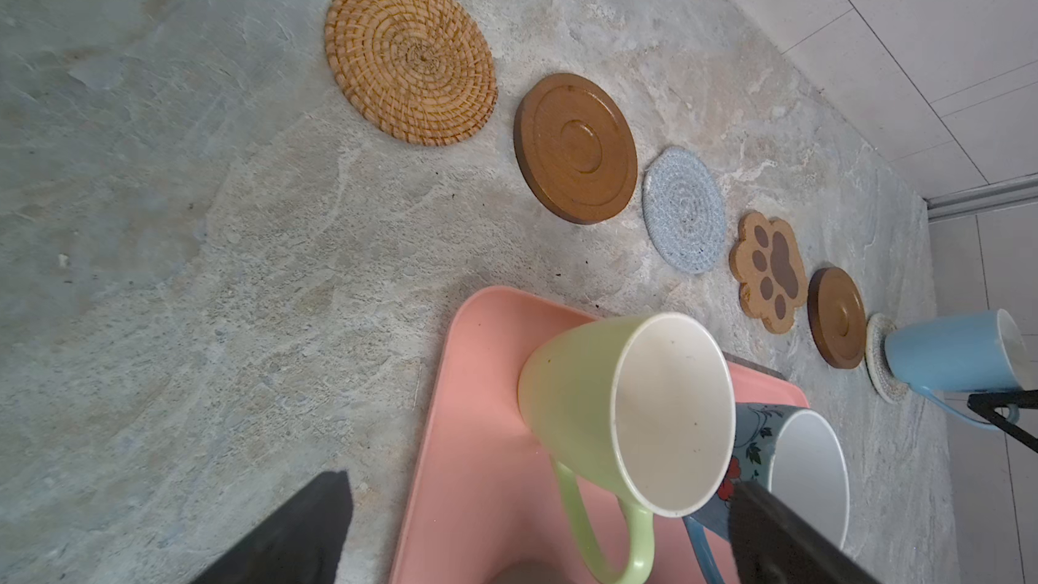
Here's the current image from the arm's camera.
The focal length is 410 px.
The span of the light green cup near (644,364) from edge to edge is 104 mm.
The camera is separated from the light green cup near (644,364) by 237 mm.
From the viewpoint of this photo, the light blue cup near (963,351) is 472 mm away.
